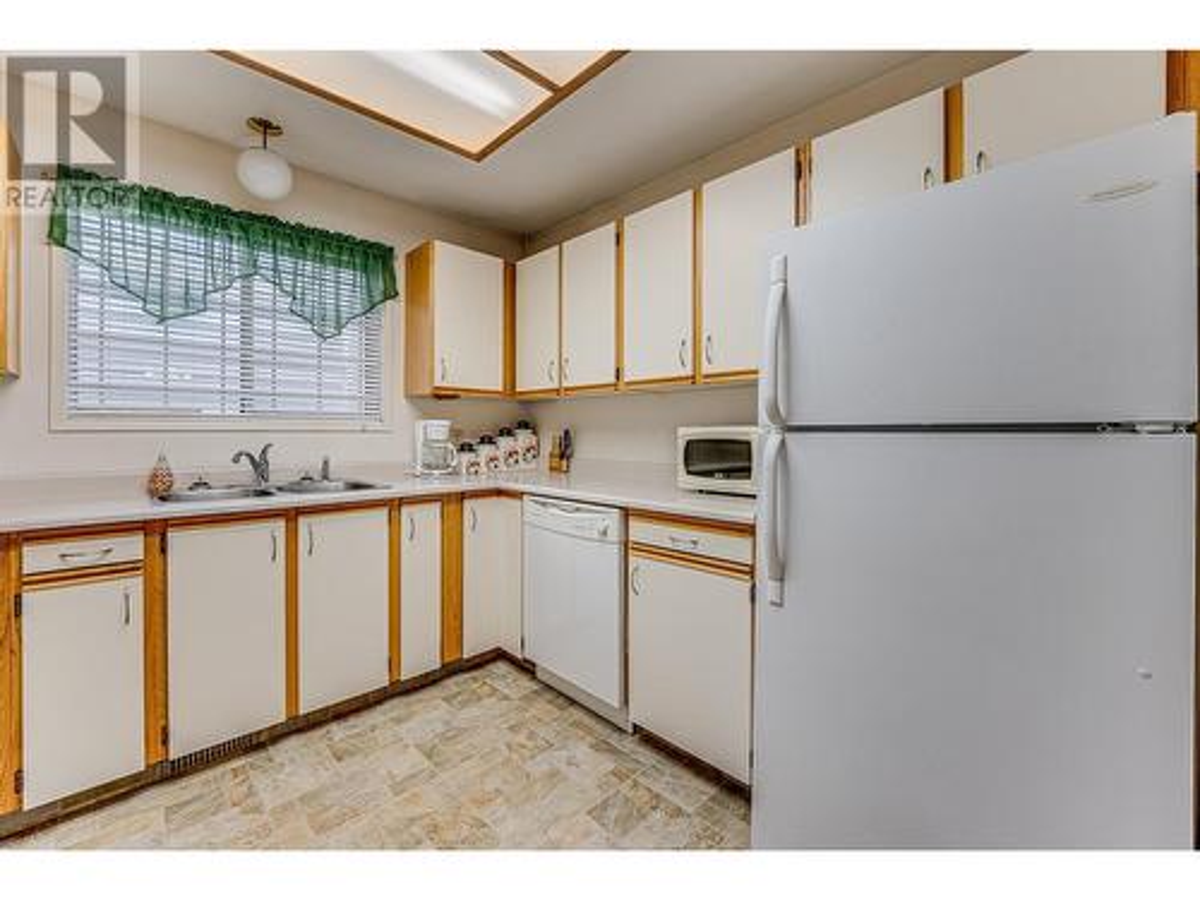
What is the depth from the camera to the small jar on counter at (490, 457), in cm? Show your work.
Edge pixels: (486, 435), (491, 474)
Actual size parallel to the image plane ≈ 23.0 cm
Size in pixels = sqrt((491 - 486)^2 + (474 - 435)^2) = 39 px
Focal length ≈ 520 px
Distance = focal length * actual size / size in pixels = 520 * 23.0 / 39 = 306.7 cm
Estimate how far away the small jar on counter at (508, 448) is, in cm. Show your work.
Edge pixels: (504, 427), (512, 469)
Actual size parallel to the image plane ≈ 25.9 cm
Size in pixels = sqrt((512 - 504)^2 + (469 - 427)^2) = 43 px
Distance = focal length * actual size / size in pixels = 520 * 25.9 / 43 = 313.2 cm
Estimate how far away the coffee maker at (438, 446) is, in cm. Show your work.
Edge pixels: (435, 419), (435, 475)
Actual size parallel to the image plane ≈ 30.7 cm
Size in pixels = 475 - 419 = 56 px
Distance = focal length * actual size / size in pixels = 520 * 30.7 / 56 = 285.1 cm
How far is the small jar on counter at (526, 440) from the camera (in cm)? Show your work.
Edge pixels: (524, 420), (531, 465)
Actual size parallel to the image plane ≈ 28.8 cm
Size in pixels = sqrt((531 - 524)^2 + (465 - 420)^2) = 46 px
Distance = focal length * actual size / size in pixels = 520 * 28.8 / 46 = 325.6 cm
